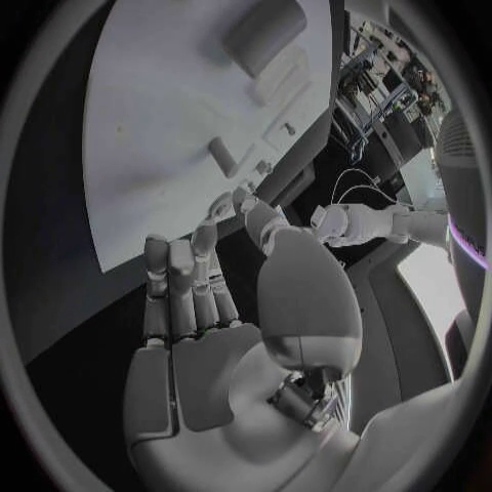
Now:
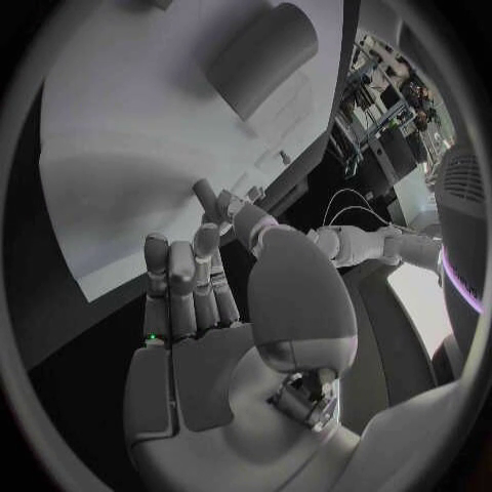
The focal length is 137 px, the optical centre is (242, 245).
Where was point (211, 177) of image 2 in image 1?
[226, 140]
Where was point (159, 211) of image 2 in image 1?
[178, 170]
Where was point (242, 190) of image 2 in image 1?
[251, 161]
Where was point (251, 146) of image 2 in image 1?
[259, 114]
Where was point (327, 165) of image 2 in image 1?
[333, 151]
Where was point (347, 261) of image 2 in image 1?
[357, 239]
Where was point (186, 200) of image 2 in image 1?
[201, 163]
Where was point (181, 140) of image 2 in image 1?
[202, 100]
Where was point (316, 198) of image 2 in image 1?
[323, 187]
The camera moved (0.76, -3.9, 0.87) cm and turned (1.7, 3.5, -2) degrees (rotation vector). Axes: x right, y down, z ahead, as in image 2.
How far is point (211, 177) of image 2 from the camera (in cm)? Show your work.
Same point in image 1: (226, 140)
Lens distortion: too large to triangulate
Depth ≈ 15.2 cm
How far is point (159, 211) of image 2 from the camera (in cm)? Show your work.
Same point in image 1: (178, 170)
Lens distortion: too large to triangulate
Depth ≈ 12.8 cm
